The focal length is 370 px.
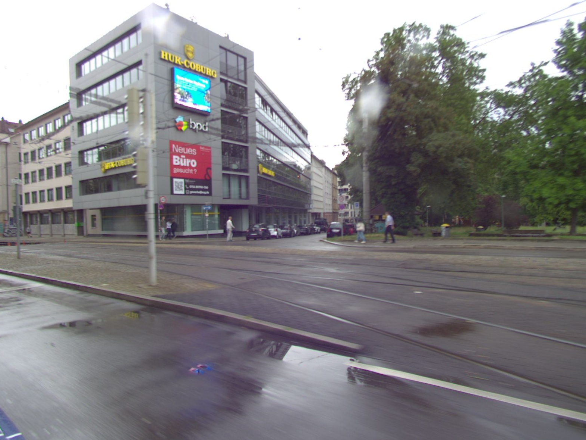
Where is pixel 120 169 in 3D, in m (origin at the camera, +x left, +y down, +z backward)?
(15.69, -4.46, -33.16)

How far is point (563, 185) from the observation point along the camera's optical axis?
2118 centimetres

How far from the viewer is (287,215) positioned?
195 feet

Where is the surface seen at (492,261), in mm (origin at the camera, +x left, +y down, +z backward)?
(-7061, 1434, -13453)

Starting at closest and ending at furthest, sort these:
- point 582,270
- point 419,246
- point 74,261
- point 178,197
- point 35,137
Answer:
1. point 582,270
2. point 74,261
3. point 419,246
4. point 178,197
5. point 35,137

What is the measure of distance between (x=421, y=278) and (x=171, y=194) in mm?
25237

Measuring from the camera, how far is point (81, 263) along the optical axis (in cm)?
1620

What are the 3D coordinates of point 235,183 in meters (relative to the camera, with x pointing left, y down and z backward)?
(5.96, -3.66, -38.20)

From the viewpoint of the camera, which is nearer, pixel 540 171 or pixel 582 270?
pixel 582 270

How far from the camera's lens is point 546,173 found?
22.4 m

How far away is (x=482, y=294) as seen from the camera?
779cm

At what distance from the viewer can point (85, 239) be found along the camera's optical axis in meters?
43.9

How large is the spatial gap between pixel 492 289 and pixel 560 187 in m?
17.6

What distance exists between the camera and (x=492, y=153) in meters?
35.1

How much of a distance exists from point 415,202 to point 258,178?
17.8 metres

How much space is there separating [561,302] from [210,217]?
102ft

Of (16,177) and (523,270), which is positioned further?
(16,177)

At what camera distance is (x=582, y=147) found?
2066cm

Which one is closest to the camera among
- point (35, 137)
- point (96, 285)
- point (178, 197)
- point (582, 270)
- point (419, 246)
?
point (96, 285)

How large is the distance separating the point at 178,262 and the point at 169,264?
655 millimetres

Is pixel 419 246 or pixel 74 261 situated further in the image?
pixel 419 246

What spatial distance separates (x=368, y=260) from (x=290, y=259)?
3.37 meters

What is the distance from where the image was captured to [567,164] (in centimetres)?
2116
